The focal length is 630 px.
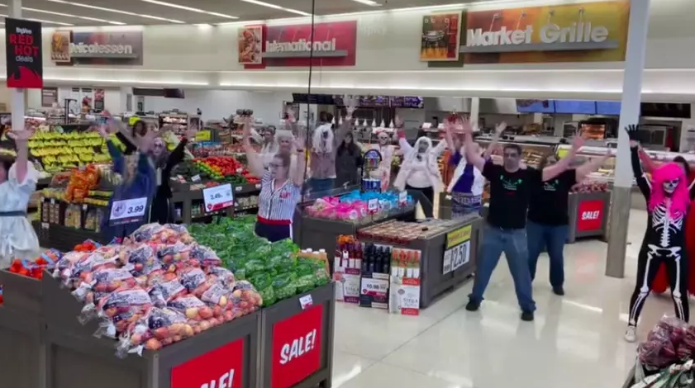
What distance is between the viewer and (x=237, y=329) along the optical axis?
350cm

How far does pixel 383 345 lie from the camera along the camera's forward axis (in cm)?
546

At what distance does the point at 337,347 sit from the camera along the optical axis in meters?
5.33

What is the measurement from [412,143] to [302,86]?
403 cm

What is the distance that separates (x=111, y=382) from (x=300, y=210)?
13.4 ft

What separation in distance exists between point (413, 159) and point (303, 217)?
8.49 feet

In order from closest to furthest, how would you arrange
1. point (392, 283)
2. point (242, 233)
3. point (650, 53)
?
1. point (242, 233)
2. point (392, 283)
3. point (650, 53)

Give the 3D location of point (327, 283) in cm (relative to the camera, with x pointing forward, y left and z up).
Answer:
(440, 14, -62)

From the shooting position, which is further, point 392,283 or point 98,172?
point 98,172

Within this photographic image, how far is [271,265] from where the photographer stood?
415cm

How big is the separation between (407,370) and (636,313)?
232 centimetres

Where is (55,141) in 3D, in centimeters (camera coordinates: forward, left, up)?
(1187, 553, 99)

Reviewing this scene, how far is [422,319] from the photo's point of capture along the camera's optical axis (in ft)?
20.4

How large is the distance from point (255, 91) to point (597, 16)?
962 cm

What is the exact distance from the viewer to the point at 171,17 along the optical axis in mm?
17419

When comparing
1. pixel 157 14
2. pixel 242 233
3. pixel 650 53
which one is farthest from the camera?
pixel 157 14

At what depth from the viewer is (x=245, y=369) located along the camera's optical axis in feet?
11.9

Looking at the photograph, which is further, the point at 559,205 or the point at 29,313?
the point at 559,205

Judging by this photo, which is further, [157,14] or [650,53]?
[157,14]

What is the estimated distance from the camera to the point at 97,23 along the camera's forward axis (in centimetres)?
1970

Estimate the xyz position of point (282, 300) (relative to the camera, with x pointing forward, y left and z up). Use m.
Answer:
(3.92, 0.40, -0.66)

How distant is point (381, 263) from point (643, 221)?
764cm

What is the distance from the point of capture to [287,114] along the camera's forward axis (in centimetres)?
1612
